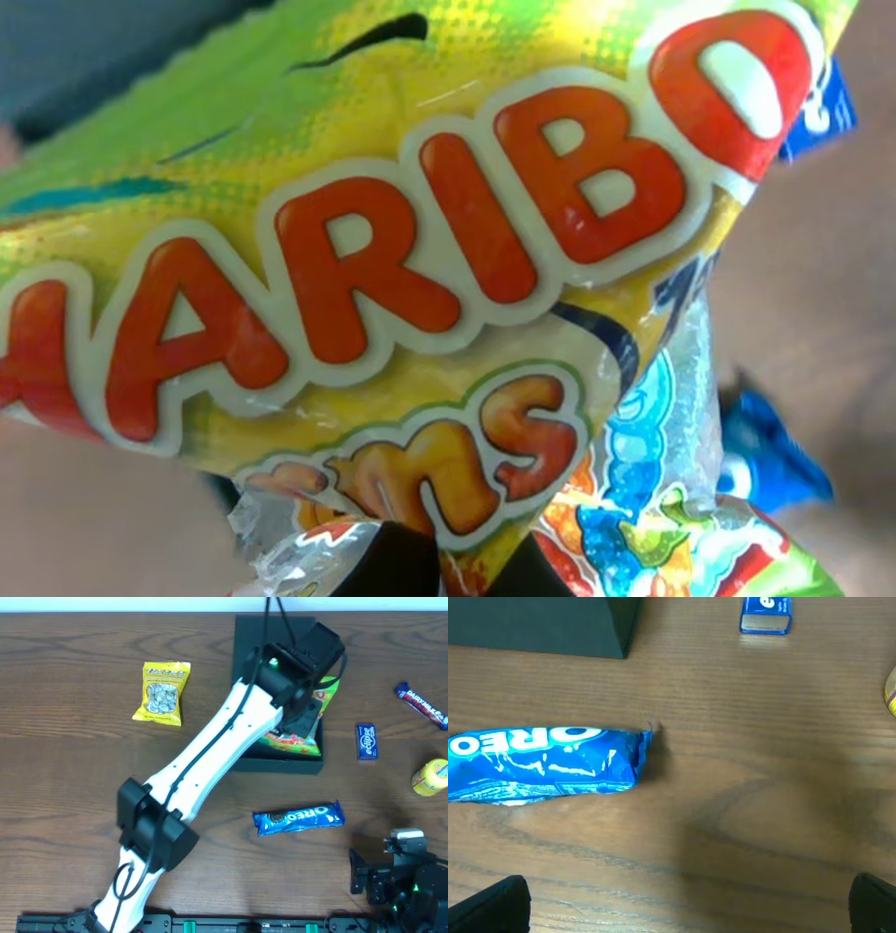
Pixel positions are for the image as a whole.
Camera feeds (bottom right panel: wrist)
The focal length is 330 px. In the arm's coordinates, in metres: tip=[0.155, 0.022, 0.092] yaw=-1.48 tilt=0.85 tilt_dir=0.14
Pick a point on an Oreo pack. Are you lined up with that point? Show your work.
Oreo pack: pixel (499, 765)
Going straight down, the gripper lands at: (694, 914)
Offset right in the picture ≈ -0.108 m
Offset up in the picture ≈ 0.074 m
Picture right, in the arm's axes = (cos(yaw), sin(yaw)) = (cos(-1.48), sin(-1.48)) = (0.091, -0.996)
Picture up, in the arm's axes = (-sin(yaw), cos(yaw)) = (0.996, 0.091)
Move = offset right × picture right + offset up × picture up = -0.108 × (0.091, -0.996) + 0.074 × (0.996, 0.091) = (0.064, 0.114) m
New position = tip + move = (0.155, 0.022) + (0.064, 0.114) = (0.219, 0.136) m
Length of the move = √(0.064² + 0.114²) = 0.131 m
Lined up (within 0.02 m)? 0.131 ≥ 0.02, so no
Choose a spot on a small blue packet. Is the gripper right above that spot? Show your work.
Small blue packet: pixel (766, 613)
Going straight down, the gripper lands at: (694, 914)
Offset right in the picture ≈ 0.055 m
Offset up in the picture ≈ 0.208 m
Picture right, in the arm's axes = (cos(yaw), sin(yaw)) = (cos(-1.48), sin(-1.48)) = (0.091, -0.996)
Picture up, in the arm's axes = (-sin(yaw), cos(yaw)) = (0.996, 0.091)
Move = offset right × picture right + offset up × picture up = 0.055 × (0.091, -0.996) + 0.208 × (0.996, 0.091) = (0.212, -0.036) m
New position = tip + move = (0.155, 0.022) + (0.212, -0.036) = (0.367, -0.014) m
Length of the move = √(0.212² + (-0.036)²) = 0.215 m
Lined up (within 0.02 m)? 0.215 ≥ 0.02, so no
